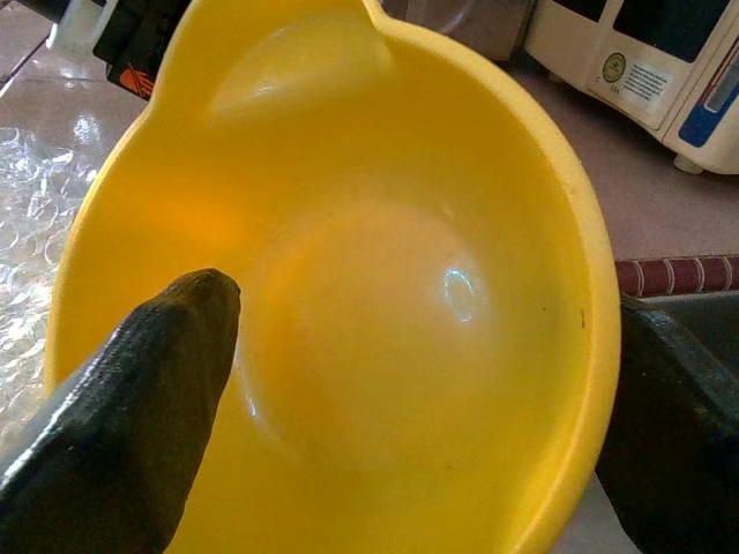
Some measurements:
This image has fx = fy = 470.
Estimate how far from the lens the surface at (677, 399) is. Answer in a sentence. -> I'd estimate 2.5 in.
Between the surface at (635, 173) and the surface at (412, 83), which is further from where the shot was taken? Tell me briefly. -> the surface at (635, 173)
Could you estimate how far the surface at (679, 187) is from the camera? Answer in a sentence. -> It's roughly 11.6 in from the lens.
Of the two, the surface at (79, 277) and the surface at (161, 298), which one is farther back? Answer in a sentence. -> My answer is the surface at (79, 277).
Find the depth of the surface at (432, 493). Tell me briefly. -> Looks like 3.8 in.
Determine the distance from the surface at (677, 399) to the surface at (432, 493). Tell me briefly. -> Around 2.1 in.
